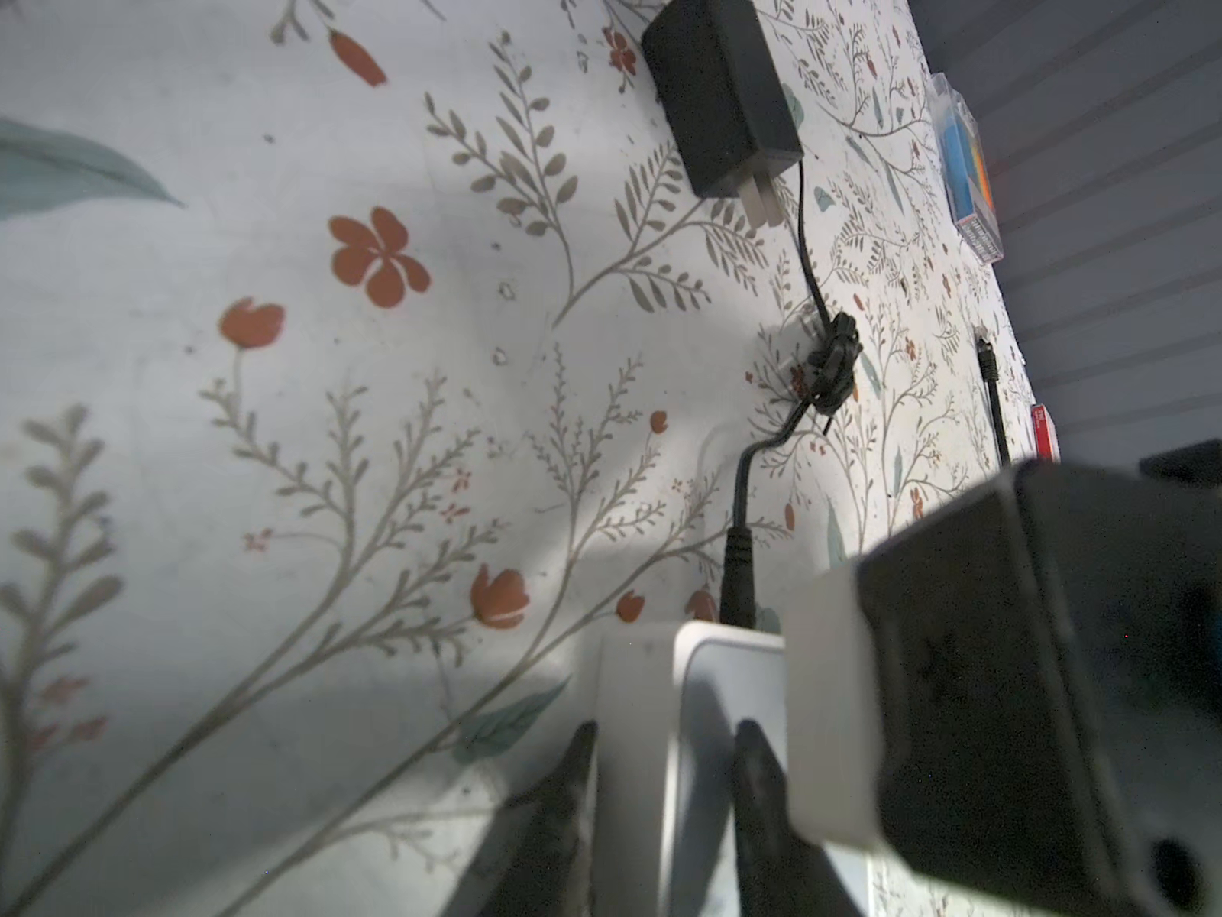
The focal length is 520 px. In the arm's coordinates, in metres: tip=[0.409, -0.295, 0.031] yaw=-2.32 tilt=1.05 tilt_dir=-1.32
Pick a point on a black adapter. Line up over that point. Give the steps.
Black adapter: at (704, 49)
Where the gripper would land: (662, 756)
Offset right in the picture ≈ 0.008 m
Offset up in the picture ≈ 0.172 m
Picture right, in the arm's axes = (cos(yaw), sin(yaw)) = (cos(-2.32), sin(-2.32)) = (-0.681, -0.732)
Picture up, in the arm's axes = (-sin(yaw), cos(yaw)) = (0.732, -0.681)
Move = offset right × picture right + offset up × picture up = 0.008 × (-0.681, -0.732) + 0.172 × (0.732, -0.681) = (0.120, -0.123) m
New position = tip + move = (0.409, -0.295) + (0.120, -0.123) = (0.529, -0.418) m
Length of the move = √(0.120² + (-0.123)²) = 0.172 m
Lined up to begin with (within 0.02 m)? 0.172 ≥ 0.02, so no
